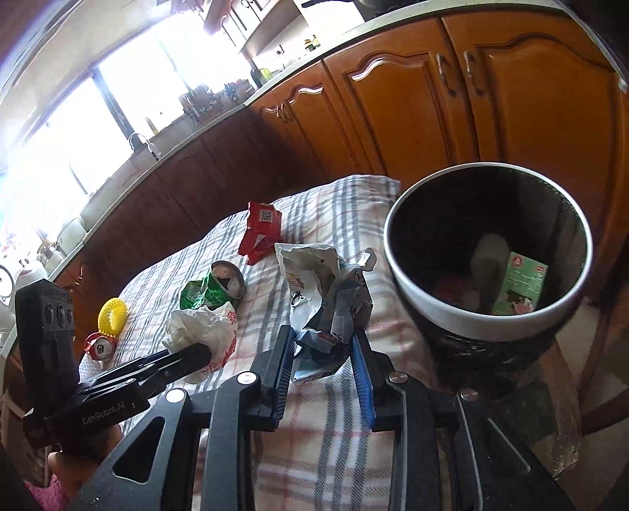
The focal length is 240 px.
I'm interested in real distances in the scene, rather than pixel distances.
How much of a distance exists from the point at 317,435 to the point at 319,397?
0.027 metres

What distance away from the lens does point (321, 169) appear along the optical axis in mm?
1173

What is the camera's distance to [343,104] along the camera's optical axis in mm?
696

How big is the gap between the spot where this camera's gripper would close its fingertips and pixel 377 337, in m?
0.050

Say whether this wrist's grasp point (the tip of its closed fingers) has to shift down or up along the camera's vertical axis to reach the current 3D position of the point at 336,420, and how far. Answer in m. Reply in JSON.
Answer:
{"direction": "down", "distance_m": 0.055}

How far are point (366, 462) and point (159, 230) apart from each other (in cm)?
162.6

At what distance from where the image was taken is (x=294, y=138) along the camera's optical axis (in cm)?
113.3

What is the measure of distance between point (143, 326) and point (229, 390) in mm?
427

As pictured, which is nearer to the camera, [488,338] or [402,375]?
[402,375]

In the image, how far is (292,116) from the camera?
3.226 ft

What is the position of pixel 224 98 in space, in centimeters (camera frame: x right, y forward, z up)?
(-72.6, 139.6, 130.9)

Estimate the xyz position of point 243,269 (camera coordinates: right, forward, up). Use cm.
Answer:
(-10.6, 32.4, 0.0)

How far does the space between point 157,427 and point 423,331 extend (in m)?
0.176

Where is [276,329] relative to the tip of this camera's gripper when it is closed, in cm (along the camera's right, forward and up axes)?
(-4.2, 9.0, -1.9)

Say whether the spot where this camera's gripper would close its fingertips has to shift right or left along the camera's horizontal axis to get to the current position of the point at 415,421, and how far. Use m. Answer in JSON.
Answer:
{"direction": "right", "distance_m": 0.026}

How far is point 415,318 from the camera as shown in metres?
0.175

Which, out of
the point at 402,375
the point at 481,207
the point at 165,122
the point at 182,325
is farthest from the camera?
the point at 165,122

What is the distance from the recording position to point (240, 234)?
1.362 feet

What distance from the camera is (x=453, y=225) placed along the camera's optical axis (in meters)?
0.260

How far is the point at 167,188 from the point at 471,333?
5.249 feet

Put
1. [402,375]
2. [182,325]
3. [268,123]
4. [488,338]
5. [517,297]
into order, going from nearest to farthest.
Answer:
[402,375]
[488,338]
[182,325]
[517,297]
[268,123]

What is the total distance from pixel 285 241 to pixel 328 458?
26.2 centimetres

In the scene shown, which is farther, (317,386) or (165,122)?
(165,122)

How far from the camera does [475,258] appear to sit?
254 mm

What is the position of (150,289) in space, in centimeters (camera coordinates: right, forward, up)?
(-39.6, 46.8, -4.4)

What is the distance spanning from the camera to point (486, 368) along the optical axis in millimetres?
130

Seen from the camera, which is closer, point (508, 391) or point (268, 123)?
point (508, 391)
